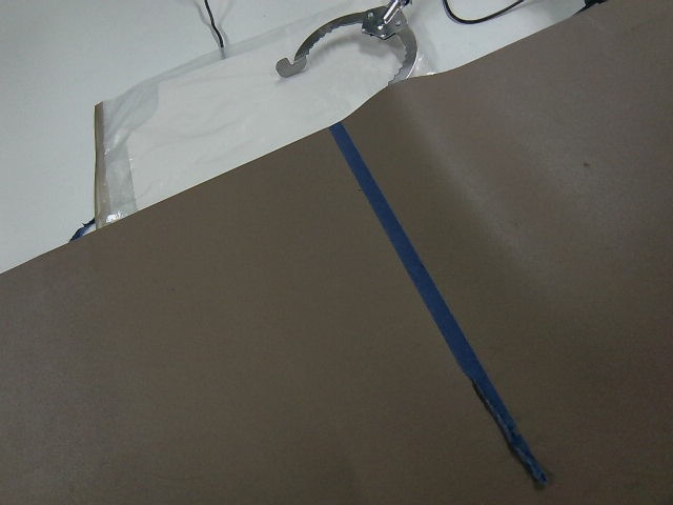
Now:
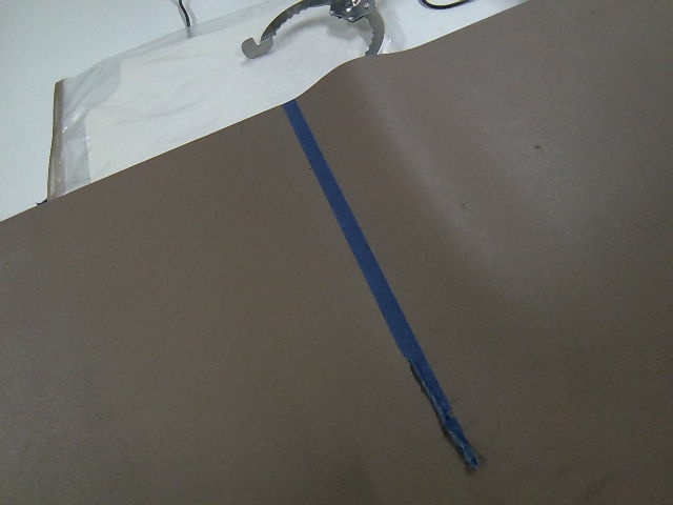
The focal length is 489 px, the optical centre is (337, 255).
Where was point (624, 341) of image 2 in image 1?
out of view
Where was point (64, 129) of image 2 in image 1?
[107, 152]
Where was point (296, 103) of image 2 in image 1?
[342, 126]
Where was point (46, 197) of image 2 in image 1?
[93, 217]
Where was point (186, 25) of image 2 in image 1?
[220, 46]
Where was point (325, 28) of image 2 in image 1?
[357, 46]
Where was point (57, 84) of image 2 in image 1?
[96, 107]
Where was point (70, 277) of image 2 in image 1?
[132, 299]
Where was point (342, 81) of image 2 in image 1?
[387, 103]
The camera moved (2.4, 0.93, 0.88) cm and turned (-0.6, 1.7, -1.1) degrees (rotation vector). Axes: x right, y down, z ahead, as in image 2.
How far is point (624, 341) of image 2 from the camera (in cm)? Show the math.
In image 1: out of view, so can't triangulate
Depth ≈ 23.0 cm
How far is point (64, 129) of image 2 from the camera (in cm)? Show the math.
In image 1: (107, 152)
Lens distortion: small
Corrected for the turn = (107, 152) rotated by (0.6, -1.7, 1.1) degrees = (91, 140)
Parallax in x = 91 − 64 = 27 px
Pixels from centre = 91 − 337 = -246 px
Depth = (focal length × move right − pixels from centre × move ahead) ÷ parallax = (489 × 2.4 − (-246) × 0.88) ÷ 27 = (1173.6 − (-216.48)) ÷ 27 = 1390.08 ÷ 27 = 51.5 cm
